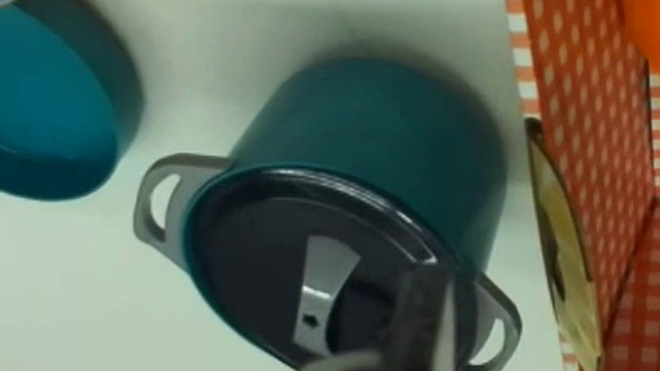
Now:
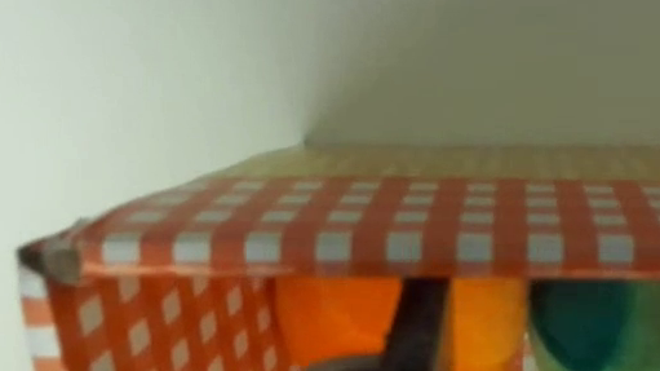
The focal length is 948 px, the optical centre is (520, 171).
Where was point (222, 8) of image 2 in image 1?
out of view
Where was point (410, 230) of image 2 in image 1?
moved
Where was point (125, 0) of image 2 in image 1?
out of view
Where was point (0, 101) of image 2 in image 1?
out of view
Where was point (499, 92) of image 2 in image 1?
out of view
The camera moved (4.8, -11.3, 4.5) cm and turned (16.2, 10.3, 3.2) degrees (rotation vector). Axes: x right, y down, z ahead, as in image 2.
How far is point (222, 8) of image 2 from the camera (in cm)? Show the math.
Match in image 1: out of view, so can't triangulate
Depth by eye ≈ 22.5 cm
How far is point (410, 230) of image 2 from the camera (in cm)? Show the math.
Match in image 1: it moved, so can't triangulate
Depth by eye ≈ 13.7 cm
